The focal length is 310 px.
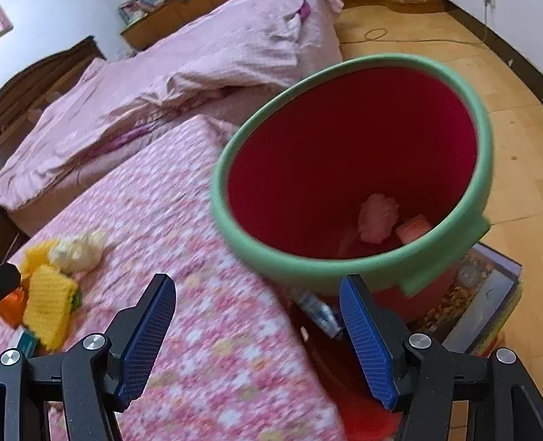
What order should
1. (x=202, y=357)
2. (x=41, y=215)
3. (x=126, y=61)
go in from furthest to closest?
(x=126, y=61)
(x=41, y=215)
(x=202, y=357)

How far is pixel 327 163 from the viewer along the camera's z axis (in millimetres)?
389

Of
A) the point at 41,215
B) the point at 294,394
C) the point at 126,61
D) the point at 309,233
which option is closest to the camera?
the point at 294,394

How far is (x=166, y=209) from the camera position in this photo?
1.052 ft

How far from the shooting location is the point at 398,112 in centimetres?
31.2

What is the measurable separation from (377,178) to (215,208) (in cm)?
26.3

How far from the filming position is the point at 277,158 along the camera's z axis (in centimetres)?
34.3

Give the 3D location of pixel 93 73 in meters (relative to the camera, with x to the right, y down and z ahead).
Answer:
(-1.569, -1.269, 2.194)

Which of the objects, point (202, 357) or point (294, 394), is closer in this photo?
point (294, 394)

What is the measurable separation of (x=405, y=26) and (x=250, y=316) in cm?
217.1

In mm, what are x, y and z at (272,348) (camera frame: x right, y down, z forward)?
(1, 77, 176)

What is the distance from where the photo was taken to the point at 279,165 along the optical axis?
34.9 centimetres

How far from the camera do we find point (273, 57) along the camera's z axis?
26.25 inches

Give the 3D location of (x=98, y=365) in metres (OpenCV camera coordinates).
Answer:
(-0.045, 0.039, 0.067)

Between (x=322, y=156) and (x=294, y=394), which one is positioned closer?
(x=294, y=394)

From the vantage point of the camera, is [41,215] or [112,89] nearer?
[41,215]

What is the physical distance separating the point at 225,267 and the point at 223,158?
0.112m

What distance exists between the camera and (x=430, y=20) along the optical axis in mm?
1579

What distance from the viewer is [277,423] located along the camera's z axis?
142 mm

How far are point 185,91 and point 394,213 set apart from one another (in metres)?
0.603

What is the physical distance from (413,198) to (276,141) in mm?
211

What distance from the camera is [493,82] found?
1.002 meters

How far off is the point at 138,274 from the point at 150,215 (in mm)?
82
